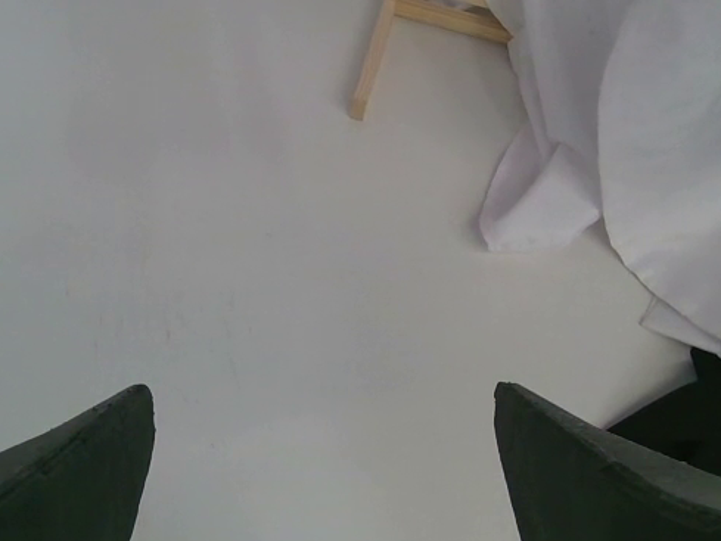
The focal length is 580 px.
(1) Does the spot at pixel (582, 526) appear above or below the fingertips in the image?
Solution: Below
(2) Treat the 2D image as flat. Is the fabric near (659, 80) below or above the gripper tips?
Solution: Above
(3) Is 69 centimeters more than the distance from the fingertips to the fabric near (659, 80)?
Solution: Yes
